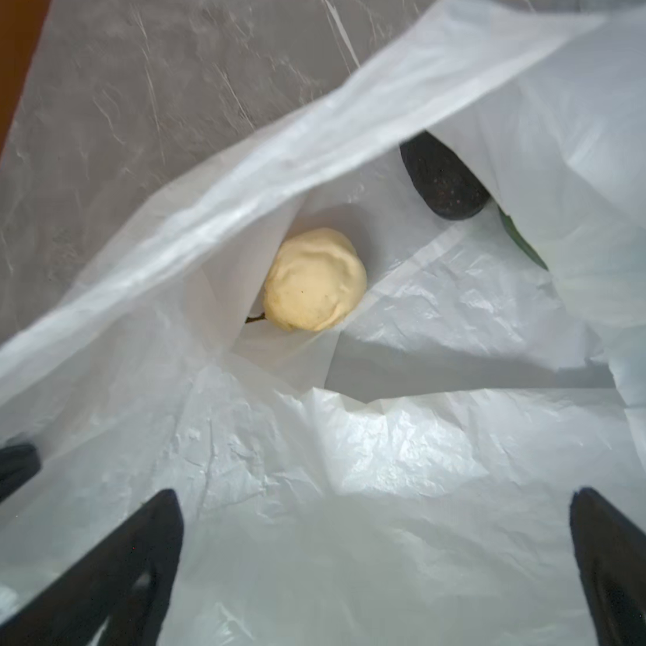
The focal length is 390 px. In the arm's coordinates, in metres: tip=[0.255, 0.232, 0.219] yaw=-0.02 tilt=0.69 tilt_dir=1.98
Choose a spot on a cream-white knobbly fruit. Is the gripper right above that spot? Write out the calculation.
Cream-white knobbly fruit: pixel (314, 279)
Spot straight below the gripper: (462, 419)
Error right in the picture ≈ -0.107 m
Error up in the picture ≈ 0.088 m
Picture right, in the arm's axes = (cos(yaw), sin(yaw)) = (cos(-0.02), sin(-0.02)) = (1.000, -0.020)
Picture up, in the arm's axes = (-sin(yaw), cos(yaw)) = (0.020, 1.000)
Move = error right × picture right + error up × picture up = -0.107 × (1.000, -0.020) + 0.088 × (0.020, 1.000) = (-0.105, 0.090) m
New position = tip + move = (0.255, 0.232) + (-0.105, 0.090) = (0.150, 0.322) m
Length of the move = √((-0.105)² + 0.090²) = 0.138 m
Lined up (within 0.02 m)? 0.138 ≥ 0.02, so no
